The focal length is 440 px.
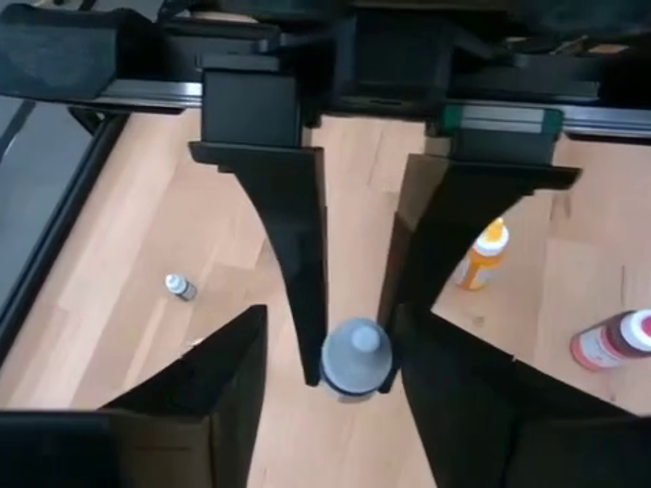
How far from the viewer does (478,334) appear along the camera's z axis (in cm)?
41.7

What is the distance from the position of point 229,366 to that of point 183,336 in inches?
15.95

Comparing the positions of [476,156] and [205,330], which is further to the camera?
[205,330]

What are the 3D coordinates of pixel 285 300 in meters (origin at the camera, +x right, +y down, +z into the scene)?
(-0.042, 0.058, 0.450)

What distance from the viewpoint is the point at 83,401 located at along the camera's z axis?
42.7 cm

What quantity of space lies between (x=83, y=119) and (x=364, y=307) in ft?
1.456

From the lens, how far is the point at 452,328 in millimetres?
91

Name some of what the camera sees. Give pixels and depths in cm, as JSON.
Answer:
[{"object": "cap", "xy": [354, 355], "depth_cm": 10.7}]

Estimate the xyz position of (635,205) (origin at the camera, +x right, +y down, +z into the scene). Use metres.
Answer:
(0.306, -0.038, 0.452)

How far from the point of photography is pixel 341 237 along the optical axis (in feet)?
1.546

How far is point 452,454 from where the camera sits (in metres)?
0.079

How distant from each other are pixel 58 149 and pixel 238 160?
78.59 inches

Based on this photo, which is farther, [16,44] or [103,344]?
[103,344]

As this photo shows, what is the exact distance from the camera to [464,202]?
110 mm

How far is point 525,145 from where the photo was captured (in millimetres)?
105

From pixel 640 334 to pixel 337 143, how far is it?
34.2cm

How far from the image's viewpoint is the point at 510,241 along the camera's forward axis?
17.72 inches

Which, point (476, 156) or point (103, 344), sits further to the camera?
point (103, 344)
